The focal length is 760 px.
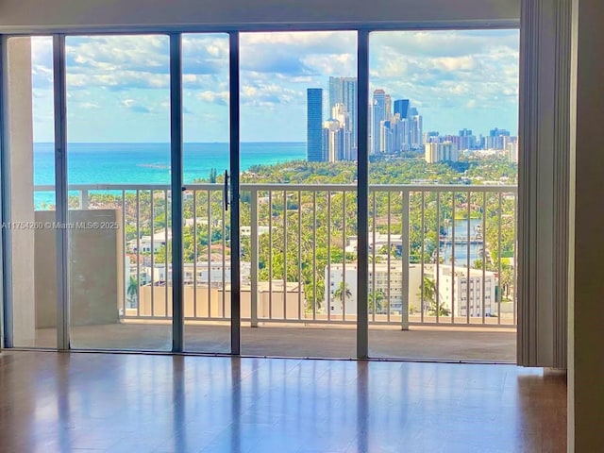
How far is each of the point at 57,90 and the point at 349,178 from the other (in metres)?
1.98

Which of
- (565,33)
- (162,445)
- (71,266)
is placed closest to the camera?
(162,445)

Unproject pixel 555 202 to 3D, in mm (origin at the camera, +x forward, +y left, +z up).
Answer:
(4328, -1442, 137)

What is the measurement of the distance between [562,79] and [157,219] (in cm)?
263

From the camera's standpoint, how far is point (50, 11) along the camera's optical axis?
476 centimetres

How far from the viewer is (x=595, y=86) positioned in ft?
7.93

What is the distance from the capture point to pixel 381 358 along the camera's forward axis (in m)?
4.79

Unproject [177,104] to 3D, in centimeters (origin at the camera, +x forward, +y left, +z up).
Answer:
(486, 79, 78)

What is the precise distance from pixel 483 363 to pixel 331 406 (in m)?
1.29

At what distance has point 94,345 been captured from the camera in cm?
502

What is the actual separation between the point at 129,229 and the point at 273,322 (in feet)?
4.04

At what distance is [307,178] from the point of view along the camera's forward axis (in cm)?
501

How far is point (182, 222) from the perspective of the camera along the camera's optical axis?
495 centimetres

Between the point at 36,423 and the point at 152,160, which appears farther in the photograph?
the point at 152,160

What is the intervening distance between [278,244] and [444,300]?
121 centimetres

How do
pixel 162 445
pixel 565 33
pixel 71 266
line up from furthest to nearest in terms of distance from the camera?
1. pixel 71 266
2. pixel 565 33
3. pixel 162 445

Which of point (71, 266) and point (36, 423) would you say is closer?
point (36, 423)

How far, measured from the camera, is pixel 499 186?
4848 mm

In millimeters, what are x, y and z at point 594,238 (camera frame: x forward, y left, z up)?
(2434, -935, -38)

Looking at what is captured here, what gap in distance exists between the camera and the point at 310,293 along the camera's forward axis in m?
5.43

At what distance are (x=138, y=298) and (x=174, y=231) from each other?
0.52 m

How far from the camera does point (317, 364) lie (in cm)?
464

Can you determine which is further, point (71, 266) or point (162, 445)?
point (71, 266)
